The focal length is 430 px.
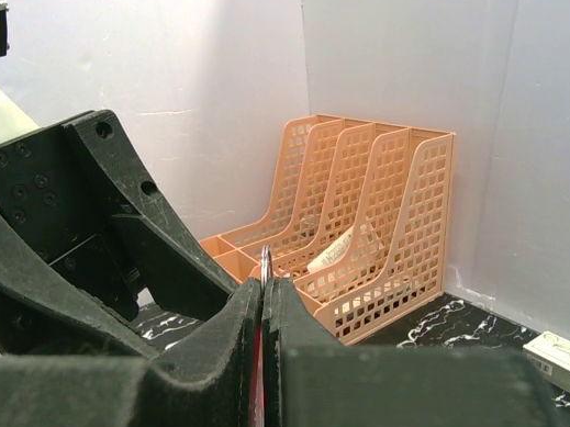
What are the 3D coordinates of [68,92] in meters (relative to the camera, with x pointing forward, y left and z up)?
(0.664, 0.328, 0.183)

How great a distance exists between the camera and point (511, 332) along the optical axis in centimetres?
61.7

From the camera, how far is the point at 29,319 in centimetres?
17.1

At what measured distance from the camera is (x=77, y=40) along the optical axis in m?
0.656

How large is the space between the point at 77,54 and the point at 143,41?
0.343 feet

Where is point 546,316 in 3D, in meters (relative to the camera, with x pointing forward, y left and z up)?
(0.628, -0.390, -0.154)

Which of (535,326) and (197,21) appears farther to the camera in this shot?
(197,21)

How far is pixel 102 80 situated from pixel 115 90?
24 mm

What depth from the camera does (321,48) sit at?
34.17 inches

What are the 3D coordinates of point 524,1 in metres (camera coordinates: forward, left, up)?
(0.562, -0.308, 0.272)

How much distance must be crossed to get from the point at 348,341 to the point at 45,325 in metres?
0.504

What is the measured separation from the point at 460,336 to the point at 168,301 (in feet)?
1.751

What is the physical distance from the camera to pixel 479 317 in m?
0.658

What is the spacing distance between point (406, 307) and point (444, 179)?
209mm

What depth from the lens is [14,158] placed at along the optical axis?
0.175 m

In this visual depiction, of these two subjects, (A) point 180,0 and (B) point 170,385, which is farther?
(A) point 180,0

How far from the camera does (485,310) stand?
67.5 centimetres

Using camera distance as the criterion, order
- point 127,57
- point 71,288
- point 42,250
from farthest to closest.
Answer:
1. point 127,57
2. point 42,250
3. point 71,288

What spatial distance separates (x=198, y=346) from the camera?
84mm

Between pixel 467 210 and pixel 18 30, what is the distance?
2.351 feet

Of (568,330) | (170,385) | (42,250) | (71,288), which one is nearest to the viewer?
(170,385)

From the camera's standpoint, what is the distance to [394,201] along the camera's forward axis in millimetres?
722

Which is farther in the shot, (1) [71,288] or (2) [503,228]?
(2) [503,228]
